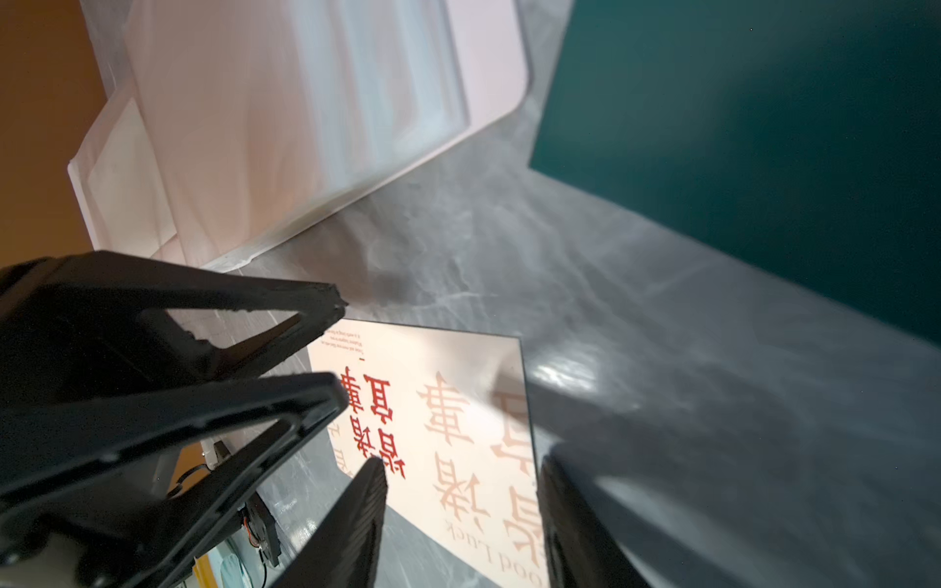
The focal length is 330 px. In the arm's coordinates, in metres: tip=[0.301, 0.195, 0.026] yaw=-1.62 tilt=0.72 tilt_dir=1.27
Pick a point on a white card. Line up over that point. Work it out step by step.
White card: pixel (436, 413)
Where the gripper would land: (497, 440)
Error right in the picture ≈ -0.028 m
Error up in the picture ≈ -0.003 m
Picture right, in the arm's axes = (cos(yaw), sin(yaw)) = (cos(-1.62), sin(-1.62)) = (-0.049, -0.999)
Picture up, in the arm's axes = (-sin(yaw), cos(yaw)) = (0.999, -0.049)
Move = error right · picture right + error up · picture up = -0.028 · (-0.049, -0.999) + (-0.003) · (0.999, -0.049) = (-0.002, 0.028) m
Target = tip + move = (0.301, 0.195) + (-0.002, 0.028) = (0.299, 0.223) m
Length of the move = √((-0.002)² + 0.028²) = 0.028 m
Lined up already (within 0.02 m)? 0.028 ≥ 0.02, so no
